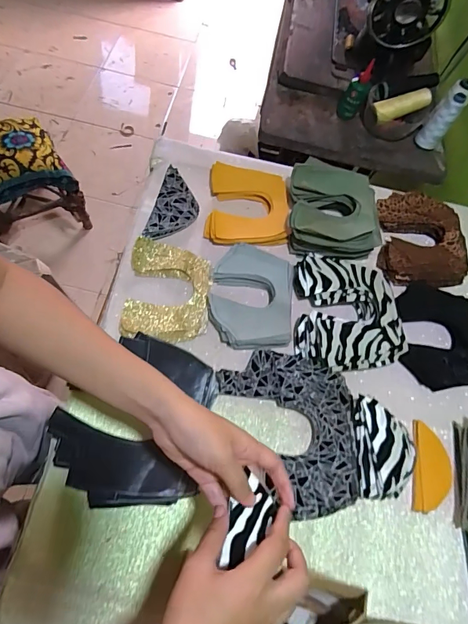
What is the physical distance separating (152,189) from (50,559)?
55.1cm

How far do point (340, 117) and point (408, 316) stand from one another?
1.539 feet

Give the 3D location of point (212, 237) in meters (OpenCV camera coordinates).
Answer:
(-0.037, -0.123, 0.625)

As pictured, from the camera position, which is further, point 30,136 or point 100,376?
point 30,136

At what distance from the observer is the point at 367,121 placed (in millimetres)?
805

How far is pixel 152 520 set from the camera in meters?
0.470

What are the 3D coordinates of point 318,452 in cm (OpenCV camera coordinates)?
(9.9, 16.9, 51.3)

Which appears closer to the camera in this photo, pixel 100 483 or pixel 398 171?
pixel 100 483

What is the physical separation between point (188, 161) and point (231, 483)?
55.5cm

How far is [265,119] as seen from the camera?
2.595 ft

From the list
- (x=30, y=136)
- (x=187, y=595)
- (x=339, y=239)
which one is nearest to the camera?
(x=187, y=595)

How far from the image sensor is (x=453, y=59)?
877 mm

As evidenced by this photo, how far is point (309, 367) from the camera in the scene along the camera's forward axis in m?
0.558

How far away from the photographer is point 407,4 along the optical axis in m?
0.717

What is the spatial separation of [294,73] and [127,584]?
0.949m

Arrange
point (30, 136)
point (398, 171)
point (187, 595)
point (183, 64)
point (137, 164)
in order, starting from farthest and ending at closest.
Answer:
point (183, 64) → point (137, 164) → point (30, 136) → point (398, 171) → point (187, 595)

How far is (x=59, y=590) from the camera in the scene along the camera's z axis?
424mm

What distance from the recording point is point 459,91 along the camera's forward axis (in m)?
0.740

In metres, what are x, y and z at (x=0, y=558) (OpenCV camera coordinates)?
(-0.298, 0.311, 0.496)

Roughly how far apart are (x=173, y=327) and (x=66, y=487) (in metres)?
0.237

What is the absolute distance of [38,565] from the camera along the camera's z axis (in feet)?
1.400

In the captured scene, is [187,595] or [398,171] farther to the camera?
[398,171]

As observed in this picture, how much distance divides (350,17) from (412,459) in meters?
0.978
